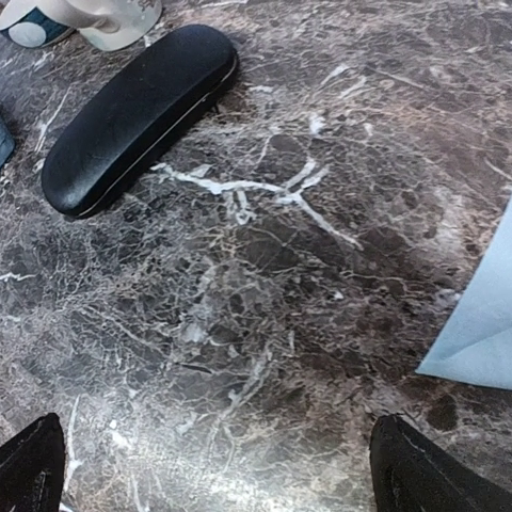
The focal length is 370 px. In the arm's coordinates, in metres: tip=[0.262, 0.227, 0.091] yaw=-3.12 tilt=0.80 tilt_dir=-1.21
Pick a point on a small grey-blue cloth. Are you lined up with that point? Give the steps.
Small grey-blue cloth: pixel (501, 340)
Spot straight below the gripper: (273, 409)
Gap right in the picture ≈ 0.109 m
Gap up in the picture ≈ 0.022 m
Picture right, in the arm's axes = (cos(yaw), sin(yaw)) = (cos(-3.12), sin(-3.12)) = (-1.000, -0.022)
Picture up, in the arm's axes = (-sin(yaw), cos(yaw)) = (0.022, -1.000)
Move = gap right × picture right + gap up × picture up = 0.109 × (-1.000, -0.022) + 0.022 × (0.022, -1.000) = (-0.109, -0.024) m
Goal = tip + move = (0.262, 0.227) + (-0.109, -0.024) = (0.153, 0.203) m
Distance to move = √((-0.109)² + (-0.024)²) = 0.112 m
Lined up (within 0.02 m)? 0.112 ≥ 0.02, so no
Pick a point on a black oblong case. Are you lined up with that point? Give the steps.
Black oblong case: pixel (156, 98)
Spot straight below the gripper: (273, 409)
Gap right in the picture ≈ -0.053 m
Gap up in the picture ≈ 0.172 m
Picture right, in the arm's axes = (cos(yaw), sin(yaw)) = (cos(-3.12), sin(-3.12)) = (-1.000, -0.022)
Picture up, in the arm's axes = (-sin(yaw), cos(yaw)) = (0.022, -1.000)
Move = gap right × picture right + gap up × picture up = -0.053 × (-1.000, -0.022) + 0.172 × (0.022, -1.000) = (0.057, -0.171) m
Goal = tip + move = (0.262, 0.227) + (0.057, -0.171) = (0.319, 0.056) m
Distance to move = √(0.057² + (-0.171)²) = 0.180 m
Lined up (within 0.02 m)? 0.180 ≥ 0.02, so no
